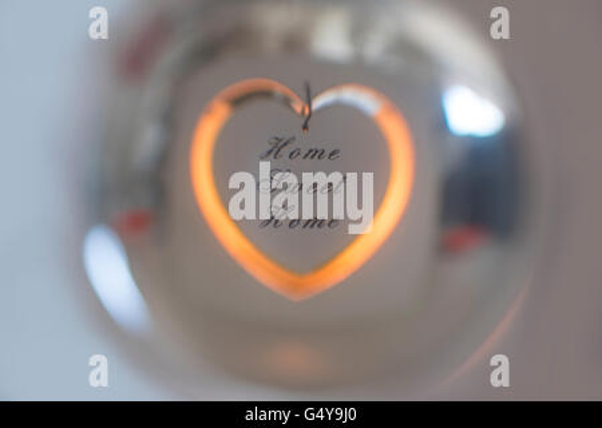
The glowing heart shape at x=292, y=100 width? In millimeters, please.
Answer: About 60mm.
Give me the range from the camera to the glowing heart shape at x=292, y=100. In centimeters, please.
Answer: About 32.2cm.
